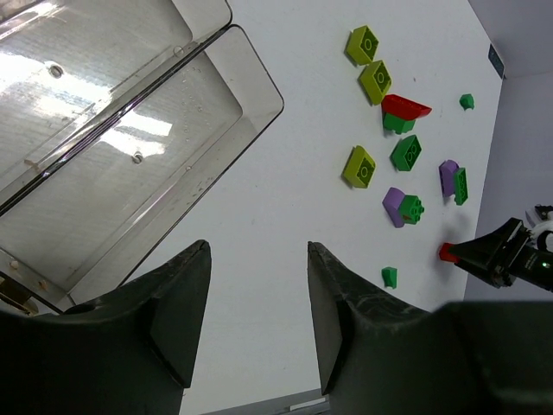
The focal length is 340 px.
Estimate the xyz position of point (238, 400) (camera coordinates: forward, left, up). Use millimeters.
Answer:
(372, 35, -210)

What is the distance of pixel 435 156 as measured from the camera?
2.006ft

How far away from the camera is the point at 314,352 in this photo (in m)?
0.448

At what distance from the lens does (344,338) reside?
0.074 metres

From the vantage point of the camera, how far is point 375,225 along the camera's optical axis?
1.666 feet

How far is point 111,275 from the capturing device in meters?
0.257

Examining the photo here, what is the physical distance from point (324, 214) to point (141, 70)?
264 millimetres

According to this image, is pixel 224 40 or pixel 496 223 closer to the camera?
pixel 224 40

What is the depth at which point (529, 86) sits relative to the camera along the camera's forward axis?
81.0cm

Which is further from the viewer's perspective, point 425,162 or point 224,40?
point 425,162

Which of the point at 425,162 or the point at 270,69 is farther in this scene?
the point at 425,162

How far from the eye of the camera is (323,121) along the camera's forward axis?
1.352ft

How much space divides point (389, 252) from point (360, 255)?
7.7cm

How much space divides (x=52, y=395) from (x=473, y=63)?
83.5 centimetres

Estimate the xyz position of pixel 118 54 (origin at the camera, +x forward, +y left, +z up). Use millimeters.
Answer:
(258, 116, 120)

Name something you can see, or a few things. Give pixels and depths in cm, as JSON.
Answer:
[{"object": "tray", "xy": [130, 130], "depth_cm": 27.0}]

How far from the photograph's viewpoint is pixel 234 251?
0.348 meters

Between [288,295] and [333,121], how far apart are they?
0.221 metres
